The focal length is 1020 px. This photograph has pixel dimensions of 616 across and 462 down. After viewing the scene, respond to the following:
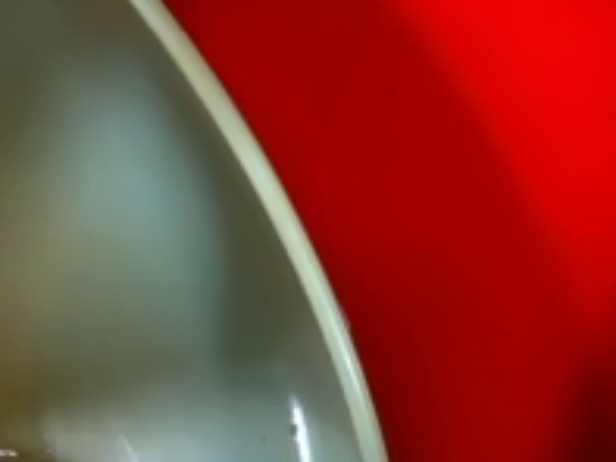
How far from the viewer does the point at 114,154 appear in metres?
0.097

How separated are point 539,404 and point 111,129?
4.8 cm

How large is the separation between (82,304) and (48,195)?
0.036 ft

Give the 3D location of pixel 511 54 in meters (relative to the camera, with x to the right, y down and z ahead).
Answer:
(0.018, -0.016, 0.088)

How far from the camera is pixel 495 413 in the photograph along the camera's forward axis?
0.316 feet

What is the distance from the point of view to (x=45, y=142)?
99mm

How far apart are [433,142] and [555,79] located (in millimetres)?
12

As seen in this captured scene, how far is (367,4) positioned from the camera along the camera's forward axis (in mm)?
91

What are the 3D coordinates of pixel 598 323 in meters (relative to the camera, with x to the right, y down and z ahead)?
(0.027, 0.008, 0.091)

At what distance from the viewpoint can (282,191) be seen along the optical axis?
0.314 ft

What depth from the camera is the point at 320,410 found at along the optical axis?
0.315ft

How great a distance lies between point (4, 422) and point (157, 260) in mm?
25

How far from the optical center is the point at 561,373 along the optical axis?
0.093 meters

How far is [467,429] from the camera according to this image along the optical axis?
0.098 meters

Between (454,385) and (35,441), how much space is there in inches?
1.69

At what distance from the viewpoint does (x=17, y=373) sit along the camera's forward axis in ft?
0.345

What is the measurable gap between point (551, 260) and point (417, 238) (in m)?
0.013

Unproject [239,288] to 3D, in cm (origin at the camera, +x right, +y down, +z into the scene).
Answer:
(-0.6, 0.5, 9.6)
